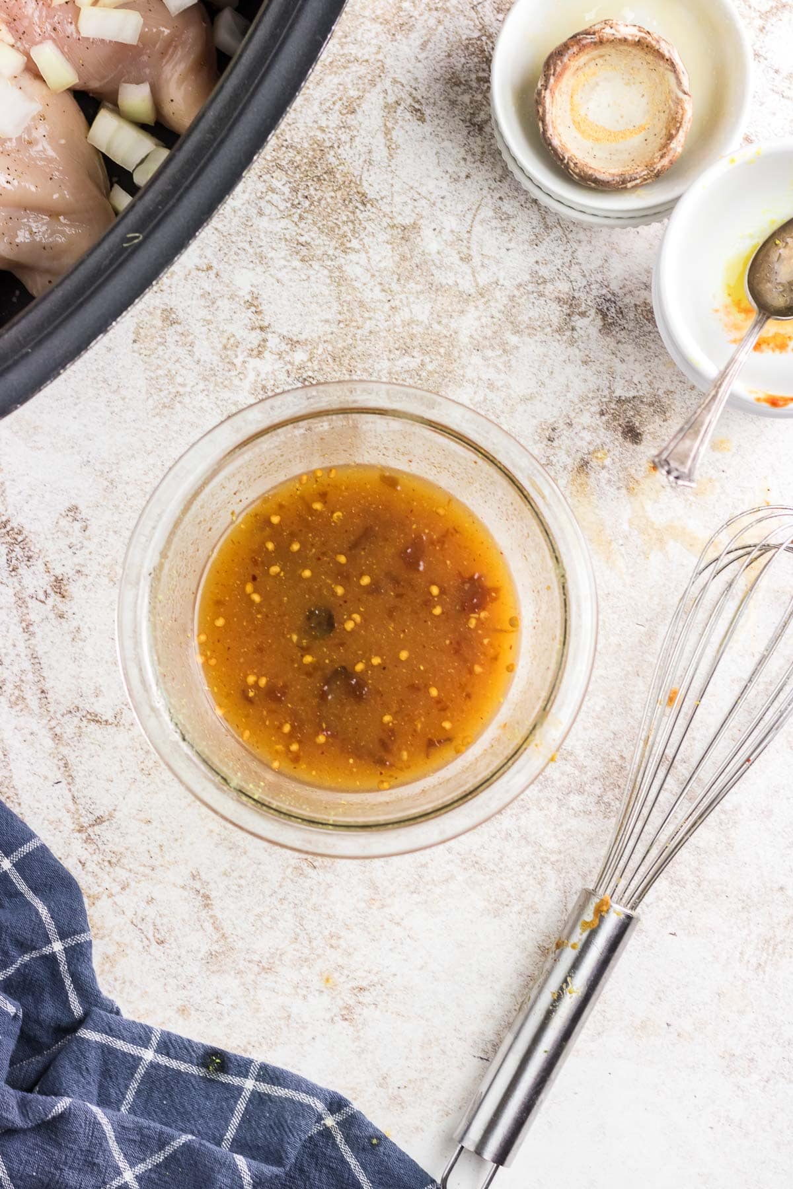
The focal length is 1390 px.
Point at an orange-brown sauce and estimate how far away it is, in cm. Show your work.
Location: (358, 628)
Edges: (258, 754), (455, 499)
Span in pixels = √((455 − 258)² + (754 − 499)²) = 322 px
Actual span ≈ 11.6 cm
Depth = focal length × actual span ÷ span in pixels = 1390 × 11.6 ÷ 322 = 50.1 cm
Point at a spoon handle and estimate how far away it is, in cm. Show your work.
Location: (704, 416)
Edges: (668, 478), (763, 314)
Span in pixels = √((763 − 668)² + (478 − 314)²) = 190 px
Actual span ≈ 6.5 cm
Depth = focal length × actual span ÷ span in pixels = 1390 × 6.5 ÷ 190 = 47.6 cm
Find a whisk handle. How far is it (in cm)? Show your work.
Location: (544, 1028)
Edges: (478, 1154), (611, 905)
Span in pixels = √((611 − 478)² + (1154 − 905)²) = 282 px
Actual span ≈ 10.3 cm
Depth = focal length × actual span ÷ span in pixels = 1390 × 10.3 ÷ 282 = 50.8 cm
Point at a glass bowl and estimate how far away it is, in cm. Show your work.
Location: (325, 445)
Edges: (118, 634), (592, 591)
Span in pixels = √((592 − 118)² + (634 − 591)²) = 476 px
Actual span ≈ 17.2 cm
Depth = focal length × actual span ÷ span in pixels = 1390 × 17.2 ÷ 476 = 50.2 cm
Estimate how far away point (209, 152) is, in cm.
39.9
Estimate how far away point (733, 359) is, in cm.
47.5
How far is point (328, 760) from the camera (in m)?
0.50
